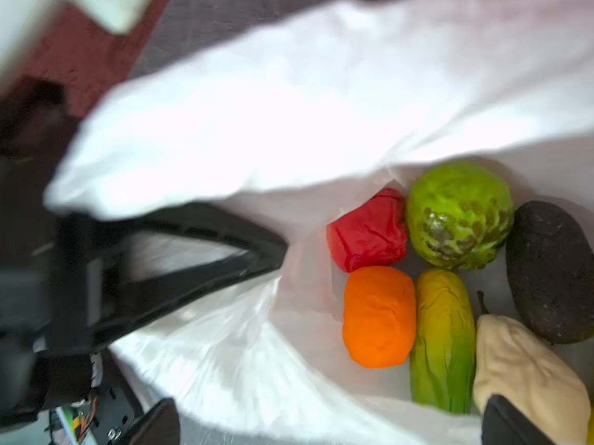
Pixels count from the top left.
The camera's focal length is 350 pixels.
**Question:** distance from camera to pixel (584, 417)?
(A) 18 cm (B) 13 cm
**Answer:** (A) 18 cm

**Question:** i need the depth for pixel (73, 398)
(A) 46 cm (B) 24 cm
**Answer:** (A) 46 cm

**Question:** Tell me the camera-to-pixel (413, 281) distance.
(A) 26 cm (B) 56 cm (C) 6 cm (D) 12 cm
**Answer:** (A) 26 cm

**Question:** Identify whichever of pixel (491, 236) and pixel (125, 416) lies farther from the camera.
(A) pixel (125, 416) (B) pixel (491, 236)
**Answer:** (A) pixel (125, 416)

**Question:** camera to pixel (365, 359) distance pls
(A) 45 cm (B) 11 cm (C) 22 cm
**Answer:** (C) 22 cm

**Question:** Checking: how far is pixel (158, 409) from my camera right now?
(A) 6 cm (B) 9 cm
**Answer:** (B) 9 cm

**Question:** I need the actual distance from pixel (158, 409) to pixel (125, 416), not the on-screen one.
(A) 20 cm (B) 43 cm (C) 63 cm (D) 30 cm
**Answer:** (B) 43 cm

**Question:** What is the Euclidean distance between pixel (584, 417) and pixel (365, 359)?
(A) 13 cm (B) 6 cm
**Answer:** (A) 13 cm

